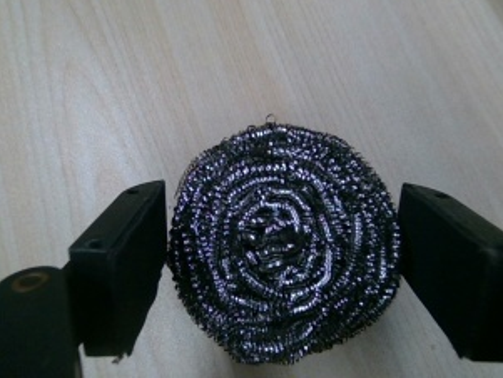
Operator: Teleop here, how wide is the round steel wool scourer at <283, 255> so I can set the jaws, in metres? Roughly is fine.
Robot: 0.05 m
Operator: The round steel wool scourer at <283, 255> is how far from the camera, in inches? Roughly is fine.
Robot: 3 in
